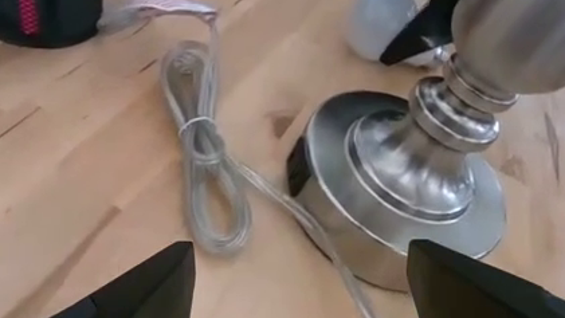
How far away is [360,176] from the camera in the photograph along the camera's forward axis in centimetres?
22.7

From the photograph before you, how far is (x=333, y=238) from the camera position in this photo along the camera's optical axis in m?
0.23

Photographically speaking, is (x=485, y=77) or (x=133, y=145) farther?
(x=133, y=145)

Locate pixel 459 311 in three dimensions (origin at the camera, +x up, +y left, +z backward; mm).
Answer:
(-29, -34, -82)

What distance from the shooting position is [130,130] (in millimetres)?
250

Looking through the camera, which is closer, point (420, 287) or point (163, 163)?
point (420, 287)

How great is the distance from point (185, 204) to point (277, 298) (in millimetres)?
69

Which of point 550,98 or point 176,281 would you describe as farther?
point 550,98

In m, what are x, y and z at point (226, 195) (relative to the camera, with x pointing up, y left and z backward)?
(-0.021, 0.032, -0.242)

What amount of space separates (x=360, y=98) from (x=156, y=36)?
6.00 inches

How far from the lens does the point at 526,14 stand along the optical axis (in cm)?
16.9

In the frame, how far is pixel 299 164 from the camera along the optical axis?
0.812 ft

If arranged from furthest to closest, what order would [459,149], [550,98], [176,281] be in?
[550,98] > [459,149] > [176,281]

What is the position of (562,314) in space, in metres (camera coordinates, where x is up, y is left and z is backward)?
(-0.025, -0.044, -0.069)

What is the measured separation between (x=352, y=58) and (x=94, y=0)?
210 millimetres

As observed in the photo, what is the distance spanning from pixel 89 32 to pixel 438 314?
281 millimetres

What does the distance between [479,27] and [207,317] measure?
0.17 metres

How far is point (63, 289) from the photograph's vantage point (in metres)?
0.18

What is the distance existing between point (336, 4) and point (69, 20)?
0.27 m

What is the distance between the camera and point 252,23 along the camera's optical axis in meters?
0.37

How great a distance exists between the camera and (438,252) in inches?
3.80

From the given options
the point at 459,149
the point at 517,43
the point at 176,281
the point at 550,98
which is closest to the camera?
the point at 176,281

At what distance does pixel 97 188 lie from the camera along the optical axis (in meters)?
0.22
